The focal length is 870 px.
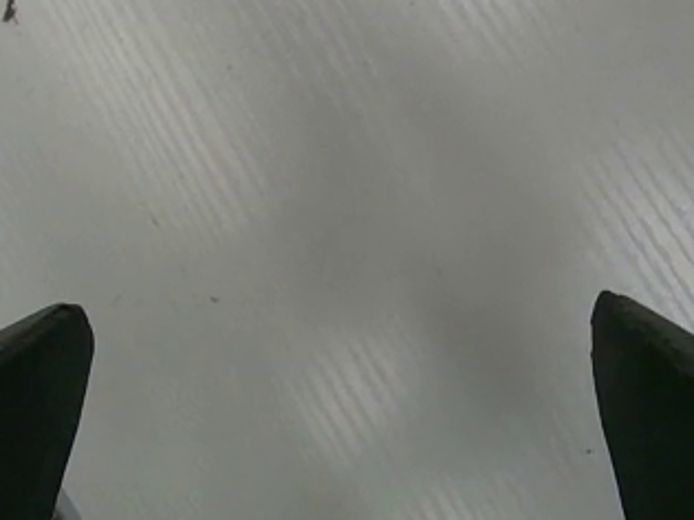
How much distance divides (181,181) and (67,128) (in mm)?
42

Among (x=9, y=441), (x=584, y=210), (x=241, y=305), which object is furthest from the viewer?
(x=241, y=305)

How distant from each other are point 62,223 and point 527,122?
14.8 cm

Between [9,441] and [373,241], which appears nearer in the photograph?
[9,441]

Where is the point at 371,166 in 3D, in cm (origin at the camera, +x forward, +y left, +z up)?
(25.8, -0.7, 2.8)

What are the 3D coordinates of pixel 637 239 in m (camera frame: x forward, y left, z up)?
(0.246, -0.083, 0.006)

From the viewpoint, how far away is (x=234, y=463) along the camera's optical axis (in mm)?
275

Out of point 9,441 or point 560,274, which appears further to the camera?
point 560,274

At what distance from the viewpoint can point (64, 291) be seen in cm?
28.1

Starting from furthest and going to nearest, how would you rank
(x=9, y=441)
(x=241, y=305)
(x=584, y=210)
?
(x=241, y=305)
(x=584, y=210)
(x=9, y=441)

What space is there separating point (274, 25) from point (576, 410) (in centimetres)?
14.5

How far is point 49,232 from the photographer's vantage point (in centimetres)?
28.0

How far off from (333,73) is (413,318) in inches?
3.01

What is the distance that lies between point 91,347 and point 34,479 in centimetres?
3.0

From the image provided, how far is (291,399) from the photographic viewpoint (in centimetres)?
27.0

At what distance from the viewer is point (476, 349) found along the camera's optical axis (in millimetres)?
258

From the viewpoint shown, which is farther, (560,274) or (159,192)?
(159,192)

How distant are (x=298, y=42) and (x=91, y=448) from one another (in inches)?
5.68

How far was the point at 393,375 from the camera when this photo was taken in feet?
0.864

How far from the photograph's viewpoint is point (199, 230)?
0.886ft

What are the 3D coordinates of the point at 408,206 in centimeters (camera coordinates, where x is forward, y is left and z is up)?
(25.8, -1.8, 1.6)

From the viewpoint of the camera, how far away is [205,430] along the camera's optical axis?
0.906 ft

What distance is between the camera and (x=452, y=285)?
257 millimetres
